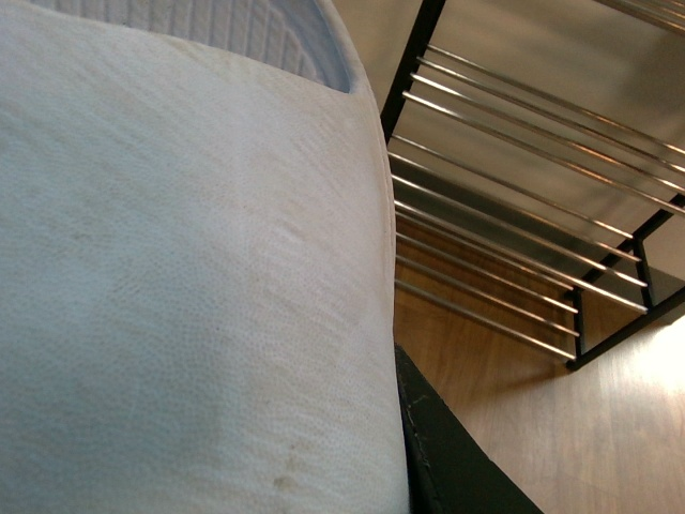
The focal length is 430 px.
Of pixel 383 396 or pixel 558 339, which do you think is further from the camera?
pixel 558 339

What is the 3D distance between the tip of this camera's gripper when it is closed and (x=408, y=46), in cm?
50.2

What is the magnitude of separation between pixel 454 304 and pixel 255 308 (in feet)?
2.240

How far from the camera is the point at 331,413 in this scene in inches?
2.54

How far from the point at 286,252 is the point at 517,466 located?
0.662 metres

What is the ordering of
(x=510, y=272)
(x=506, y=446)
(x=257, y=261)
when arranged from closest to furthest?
(x=257, y=261) → (x=506, y=446) → (x=510, y=272)

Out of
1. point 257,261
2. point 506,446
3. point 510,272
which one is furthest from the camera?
point 510,272

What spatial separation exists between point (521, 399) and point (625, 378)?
0.215m

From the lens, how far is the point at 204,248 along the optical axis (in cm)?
6.1

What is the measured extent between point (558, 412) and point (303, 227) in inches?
28.63

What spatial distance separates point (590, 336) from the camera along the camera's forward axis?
0.739 metres

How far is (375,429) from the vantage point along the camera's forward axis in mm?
66

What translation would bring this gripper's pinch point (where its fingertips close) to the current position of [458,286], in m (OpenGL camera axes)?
(0.192, -0.019, -0.637)

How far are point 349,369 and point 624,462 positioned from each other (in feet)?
2.500

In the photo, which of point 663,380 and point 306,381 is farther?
point 663,380

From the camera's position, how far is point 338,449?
61 millimetres

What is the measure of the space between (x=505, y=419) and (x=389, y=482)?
0.655 meters

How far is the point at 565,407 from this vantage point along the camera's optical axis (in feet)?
2.194

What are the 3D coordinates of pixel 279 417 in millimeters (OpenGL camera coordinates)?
(-9, -22, -60)

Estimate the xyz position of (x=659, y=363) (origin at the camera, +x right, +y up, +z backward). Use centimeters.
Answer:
(57.1, -18.3, -76.0)

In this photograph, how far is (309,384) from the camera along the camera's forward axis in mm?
63

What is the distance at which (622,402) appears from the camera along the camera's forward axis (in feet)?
2.280

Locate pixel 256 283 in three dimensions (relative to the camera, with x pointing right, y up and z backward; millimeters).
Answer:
(-13, -3, -62)

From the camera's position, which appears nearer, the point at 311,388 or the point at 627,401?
the point at 311,388

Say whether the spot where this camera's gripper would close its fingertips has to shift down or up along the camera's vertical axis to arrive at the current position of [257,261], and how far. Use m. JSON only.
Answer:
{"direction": "up", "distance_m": 0.023}

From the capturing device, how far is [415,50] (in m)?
0.509

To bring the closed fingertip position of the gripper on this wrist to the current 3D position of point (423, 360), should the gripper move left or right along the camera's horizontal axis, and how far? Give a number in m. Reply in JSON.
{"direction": "right", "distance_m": 0.118}
